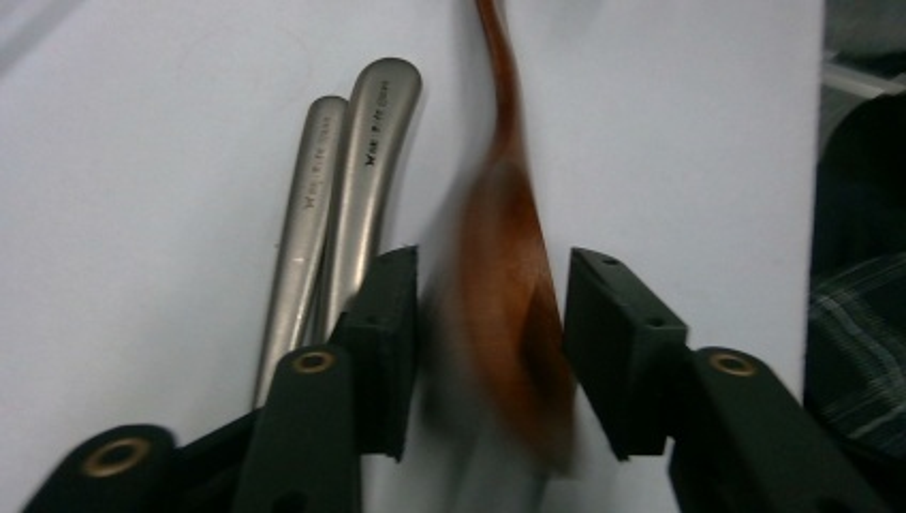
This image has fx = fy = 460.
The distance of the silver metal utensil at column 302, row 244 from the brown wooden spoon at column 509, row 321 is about 5.3 cm.
